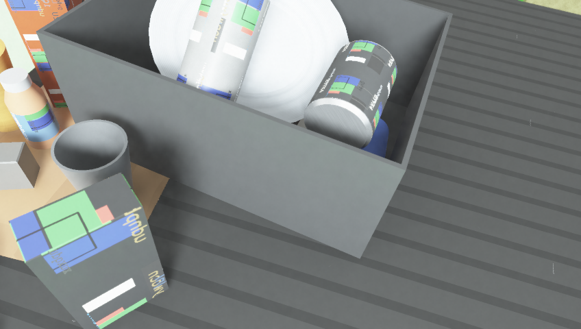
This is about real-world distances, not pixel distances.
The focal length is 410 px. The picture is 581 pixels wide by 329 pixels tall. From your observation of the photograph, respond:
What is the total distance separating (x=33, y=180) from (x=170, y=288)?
226mm

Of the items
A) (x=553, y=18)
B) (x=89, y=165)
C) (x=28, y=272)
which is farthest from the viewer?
(x=553, y=18)

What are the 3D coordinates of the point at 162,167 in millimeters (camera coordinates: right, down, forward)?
(-163, 4, 518)

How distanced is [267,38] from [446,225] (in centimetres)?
33.5

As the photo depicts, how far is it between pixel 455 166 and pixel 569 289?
205mm

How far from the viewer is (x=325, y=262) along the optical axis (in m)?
0.478

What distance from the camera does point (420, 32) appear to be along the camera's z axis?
1.869 ft

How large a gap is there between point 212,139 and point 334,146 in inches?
5.55

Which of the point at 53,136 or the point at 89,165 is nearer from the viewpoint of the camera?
the point at 89,165

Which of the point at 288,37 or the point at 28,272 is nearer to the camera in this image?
the point at 28,272

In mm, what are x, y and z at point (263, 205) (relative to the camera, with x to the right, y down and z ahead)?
(-32, 49, 486)

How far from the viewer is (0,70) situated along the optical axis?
0.487 metres

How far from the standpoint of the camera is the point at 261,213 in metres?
0.501

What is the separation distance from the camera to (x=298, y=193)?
44.2 cm

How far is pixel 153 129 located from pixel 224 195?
116 mm

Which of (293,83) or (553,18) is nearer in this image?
(293,83)

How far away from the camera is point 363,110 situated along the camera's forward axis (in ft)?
1.281

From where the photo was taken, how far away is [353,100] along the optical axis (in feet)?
1.280

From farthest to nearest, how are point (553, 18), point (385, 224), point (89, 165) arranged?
1. point (553, 18)
2. point (385, 224)
3. point (89, 165)

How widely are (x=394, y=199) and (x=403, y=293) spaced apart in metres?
0.130

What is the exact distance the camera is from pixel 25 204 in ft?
1.589

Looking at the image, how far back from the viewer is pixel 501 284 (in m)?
0.484

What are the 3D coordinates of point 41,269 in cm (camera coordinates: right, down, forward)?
(-17.9, 7.6, 29.1)
